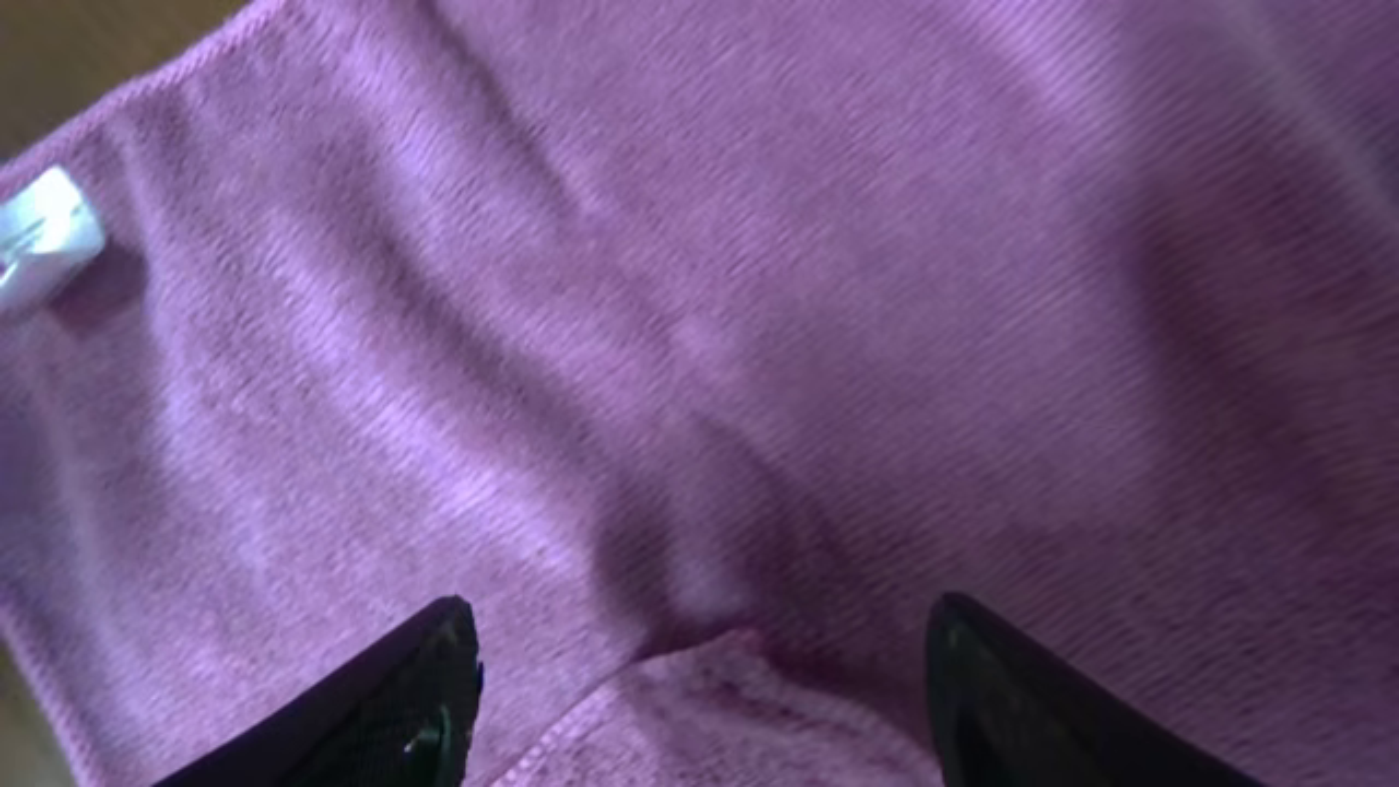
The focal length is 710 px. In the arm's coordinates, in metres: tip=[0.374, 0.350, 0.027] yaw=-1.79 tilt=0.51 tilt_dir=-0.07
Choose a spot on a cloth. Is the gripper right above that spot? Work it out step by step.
Cloth: pixel (667, 320)
Spot straight below the gripper: (709, 596)
Offset right in the picture ~ -0.007 m
Offset up in the picture ~ 0.052 m
Picture right, in the arm's axes = (cos(yaw), sin(yaw)) = (cos(-1.79), sin(-1.79)) = (-0.217, -0.976)
Picture up, in the arm's axes = (-sin(yaw), cos(yaw)) = (0.976, -0.217)
Move = offset right * picture right + offset up * picture up = -0.007 * (-0.217, -0.976) + 0.052 * (0.976, -0.217) = (0.052, -0.004) m
Target = tip + move = (0.374, 0.350) + (0.052, -0.004) = (0.426, 0.346) m
Distance to move = sqrt(0.052**2 + (-0.004)**2) = 0.052 m
Lined up (within 0.02 m)? 0.052 >= 0.02, so no
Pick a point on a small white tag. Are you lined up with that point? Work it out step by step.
Small white tag: pixel (51, 228)
Spot straight below the gripper: (709, 596)
Offset right in the picture ~ -0.136 m
Offset up in the picture ~ 0.072 m
Picture right, in the arm's axes = (cos(yaw), sin(yaw)) = (cos(-1.79), sin(-1.79)) = (-0.217, -0.976)
Picture up, in the arm's axes = (-sin(yaw), cos(yaw)) = (0.976, -0.217)
Move = offset right * picture right + offset up * picture up = -0.136 * (-0.217, -0.976) + 0.072 * (0.976, -0.217) = (0.100, 0.117) m
Target = tip + move = (0.374, 0.350) + (0.100, 0.117) = (0.474, 0.467) m
Distance to move = sqrt(0.100**2 + 0.117**2) = 0.154 m
Lined up (within 0.02 m)? 0.154 >= 0.02, so no
